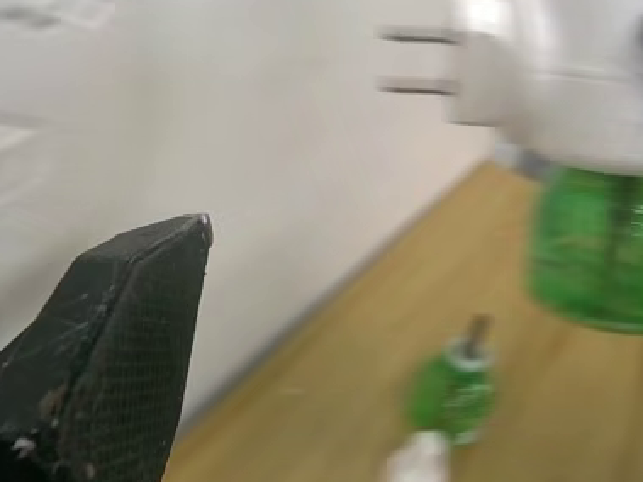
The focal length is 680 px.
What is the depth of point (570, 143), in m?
0.141
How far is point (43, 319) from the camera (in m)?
0.066
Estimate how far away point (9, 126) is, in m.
0.135
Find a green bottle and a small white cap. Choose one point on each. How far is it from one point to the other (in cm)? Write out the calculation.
Green bottle: pixel (615, 250), depth ≈ 16.1 cm
Small white cap: pixel (418, 472), depth ≈ 30.5 cm
Gap in the image plane ≈ 12.4 cm
Depth gap = 30.5 - 16.1 = 14.4 cm
Distance = √(gap in the image plane² + depth gap²) = √(12.4² + 14.4²) = 19.0 cm
